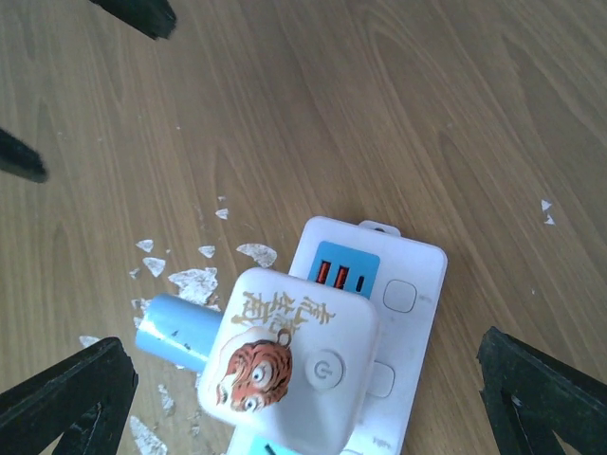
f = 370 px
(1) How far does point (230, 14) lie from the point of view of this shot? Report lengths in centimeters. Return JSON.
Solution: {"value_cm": 30.9}
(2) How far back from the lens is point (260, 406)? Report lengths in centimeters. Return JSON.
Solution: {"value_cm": 12.7}
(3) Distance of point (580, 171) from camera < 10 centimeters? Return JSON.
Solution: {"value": false}
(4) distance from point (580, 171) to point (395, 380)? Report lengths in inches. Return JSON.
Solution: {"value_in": 6.6}
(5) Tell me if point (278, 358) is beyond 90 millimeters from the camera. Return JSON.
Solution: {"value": true}
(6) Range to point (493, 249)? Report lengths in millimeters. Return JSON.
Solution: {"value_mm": 215}
